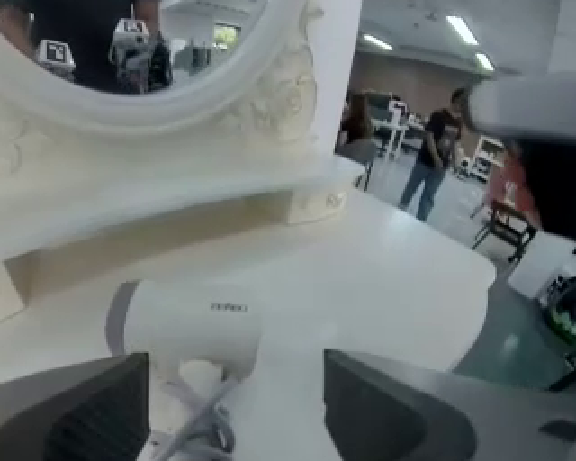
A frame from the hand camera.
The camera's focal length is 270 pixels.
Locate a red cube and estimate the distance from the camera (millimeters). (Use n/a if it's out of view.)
n/a

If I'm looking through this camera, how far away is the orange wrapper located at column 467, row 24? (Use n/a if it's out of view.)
n/a

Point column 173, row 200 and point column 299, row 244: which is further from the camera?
point column 299, row 244

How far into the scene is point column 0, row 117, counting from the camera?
178 mm

